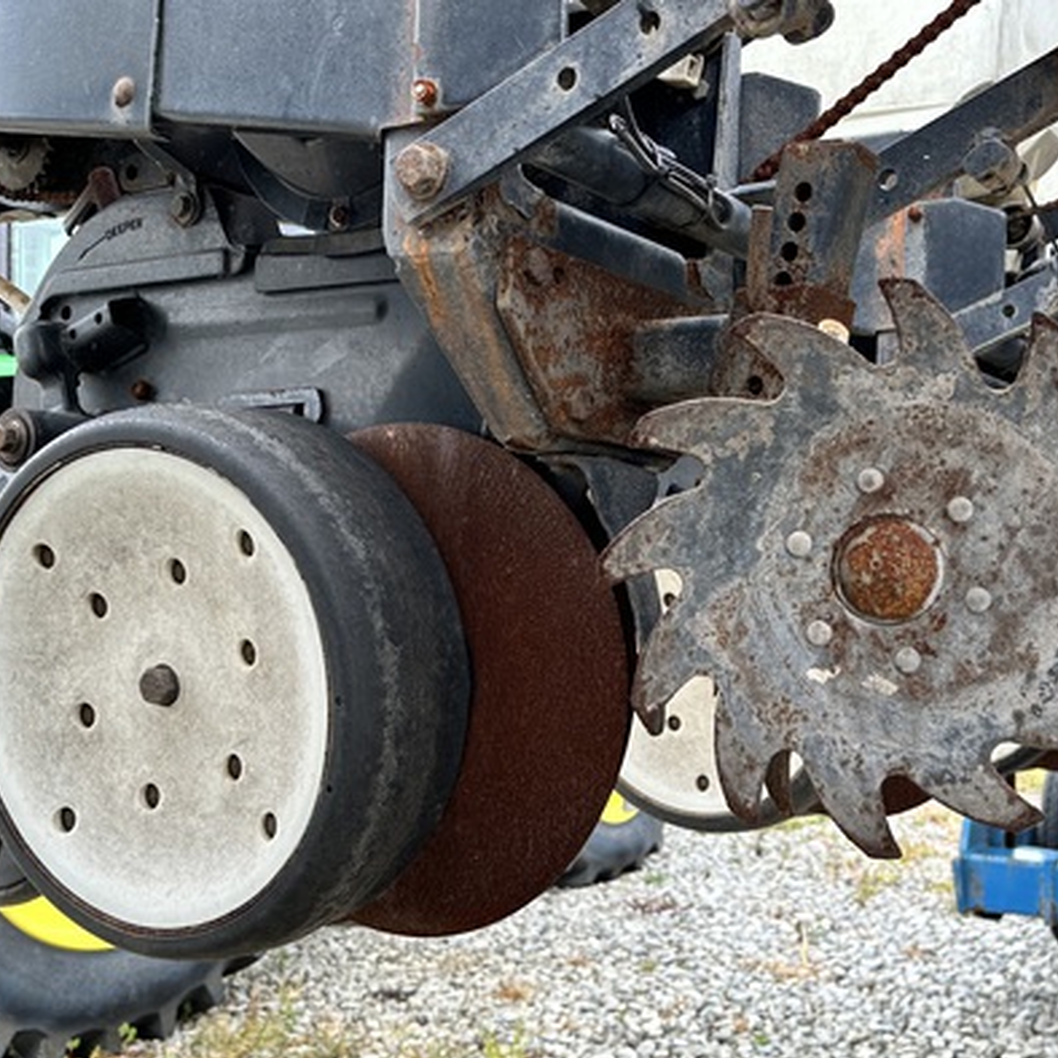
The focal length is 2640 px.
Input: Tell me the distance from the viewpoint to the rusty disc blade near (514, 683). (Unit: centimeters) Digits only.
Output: 192.2
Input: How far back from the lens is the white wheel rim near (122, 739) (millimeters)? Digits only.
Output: 1880
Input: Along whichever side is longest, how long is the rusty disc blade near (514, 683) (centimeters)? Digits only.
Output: 33.4
